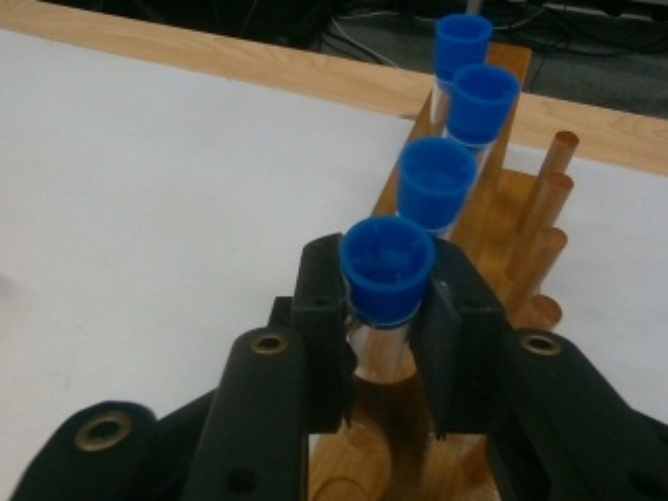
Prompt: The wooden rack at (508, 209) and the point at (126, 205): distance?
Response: Roughly 8.6 in

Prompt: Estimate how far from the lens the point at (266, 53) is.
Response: Roughly 16.9 in

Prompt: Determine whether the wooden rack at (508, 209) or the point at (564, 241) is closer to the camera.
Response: The point at (564, 241)

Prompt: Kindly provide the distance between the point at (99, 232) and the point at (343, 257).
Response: Roughly 8.8 in

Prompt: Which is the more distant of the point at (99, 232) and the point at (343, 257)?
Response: The point at (99, 232)

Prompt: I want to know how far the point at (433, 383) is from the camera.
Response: Roughly 3.3 in

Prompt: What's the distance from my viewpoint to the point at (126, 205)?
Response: Roughly 10.7 in

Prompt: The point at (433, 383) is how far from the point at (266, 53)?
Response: Roughly 16.3 in

